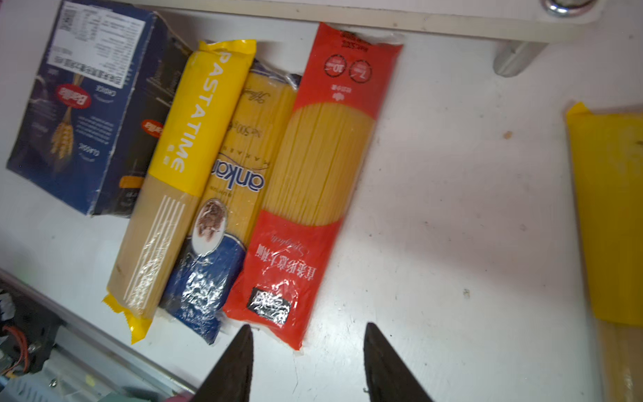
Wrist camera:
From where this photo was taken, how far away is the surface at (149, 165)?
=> 25.2 centimetres.
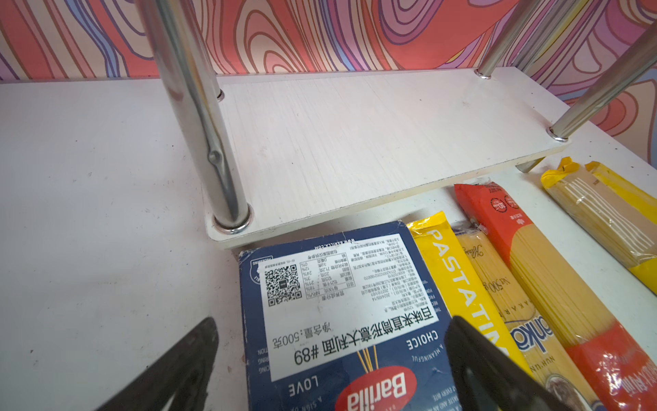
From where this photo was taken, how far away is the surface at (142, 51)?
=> 37.6 centimetres.
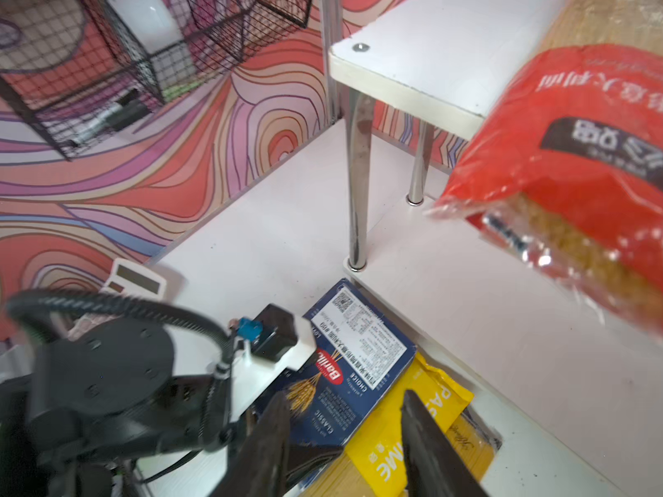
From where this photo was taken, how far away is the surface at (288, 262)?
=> 51.4 centimetres.
